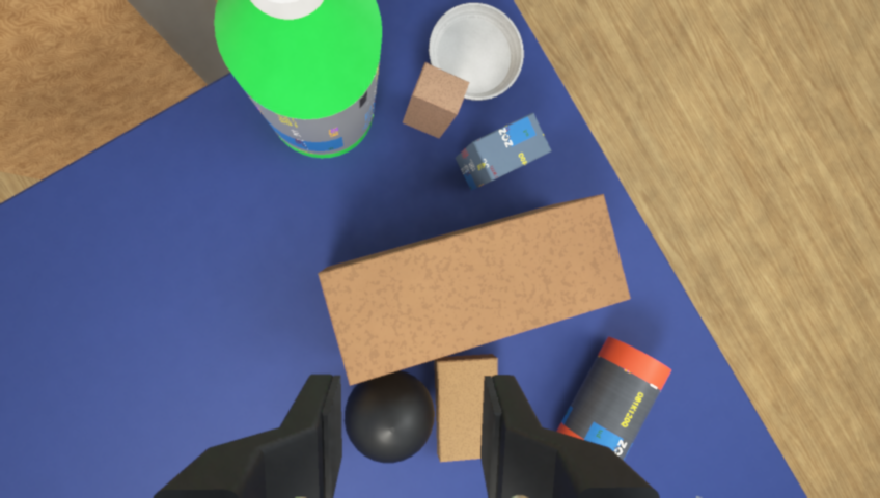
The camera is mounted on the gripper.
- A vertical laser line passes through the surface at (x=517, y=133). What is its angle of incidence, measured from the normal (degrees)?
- ~0 deg
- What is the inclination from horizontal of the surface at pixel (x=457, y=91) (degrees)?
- ~0 deg
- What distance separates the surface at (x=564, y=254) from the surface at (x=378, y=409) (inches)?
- ~5.5 inches
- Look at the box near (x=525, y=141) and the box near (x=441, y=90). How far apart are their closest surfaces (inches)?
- ~0.7 inches
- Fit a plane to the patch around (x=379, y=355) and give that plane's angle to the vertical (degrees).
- ~90 deg
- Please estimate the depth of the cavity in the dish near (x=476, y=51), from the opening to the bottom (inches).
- ~0.4 inches
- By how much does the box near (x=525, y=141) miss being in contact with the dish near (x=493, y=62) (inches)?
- ~1.0 inches
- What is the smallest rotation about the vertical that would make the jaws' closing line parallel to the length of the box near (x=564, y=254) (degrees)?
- ~16 deg
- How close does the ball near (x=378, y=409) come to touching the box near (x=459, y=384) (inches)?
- ~0.3 inches
